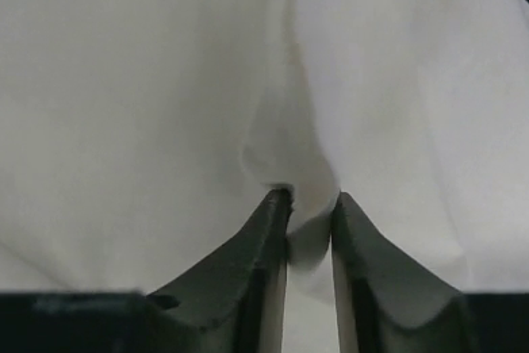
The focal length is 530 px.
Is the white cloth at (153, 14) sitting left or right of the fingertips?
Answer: left
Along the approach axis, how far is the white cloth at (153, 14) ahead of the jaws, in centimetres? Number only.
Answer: 3.0
